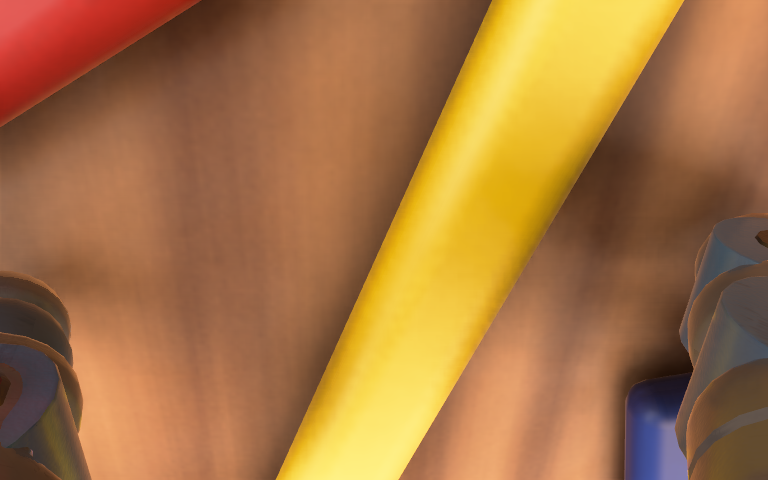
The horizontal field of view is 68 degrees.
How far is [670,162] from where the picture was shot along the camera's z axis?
0.366 ft

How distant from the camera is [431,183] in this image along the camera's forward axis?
95 millimetres

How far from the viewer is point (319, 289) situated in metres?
0.124

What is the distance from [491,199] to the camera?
0.092m

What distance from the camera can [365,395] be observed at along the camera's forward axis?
0.112 meters

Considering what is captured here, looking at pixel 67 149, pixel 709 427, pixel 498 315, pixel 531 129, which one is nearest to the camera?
pixel 709 427

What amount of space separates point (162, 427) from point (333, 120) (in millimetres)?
91

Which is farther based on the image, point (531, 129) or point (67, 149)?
point (67, 149)

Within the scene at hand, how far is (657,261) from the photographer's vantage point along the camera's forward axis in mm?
122

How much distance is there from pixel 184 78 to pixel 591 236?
0.086 metres

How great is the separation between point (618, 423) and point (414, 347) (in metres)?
0.072

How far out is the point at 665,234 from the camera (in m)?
0.119

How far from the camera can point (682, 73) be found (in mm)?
103

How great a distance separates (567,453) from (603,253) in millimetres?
61

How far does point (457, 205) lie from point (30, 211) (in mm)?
85

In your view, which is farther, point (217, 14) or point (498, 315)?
point (498, 315)

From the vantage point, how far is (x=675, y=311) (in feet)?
0.422

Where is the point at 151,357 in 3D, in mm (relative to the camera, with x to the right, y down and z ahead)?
(-54, 27, 131)

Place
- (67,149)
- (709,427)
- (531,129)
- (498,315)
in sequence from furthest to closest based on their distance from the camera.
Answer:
(498,315), (67,149), (531,129), (709,427)

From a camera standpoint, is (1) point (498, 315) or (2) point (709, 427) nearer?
(2) point (709, 427)

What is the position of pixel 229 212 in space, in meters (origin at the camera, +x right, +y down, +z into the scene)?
(-0.031, -0.006, 0.114)

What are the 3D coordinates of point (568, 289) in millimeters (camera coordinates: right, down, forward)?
(41, 11, 125)
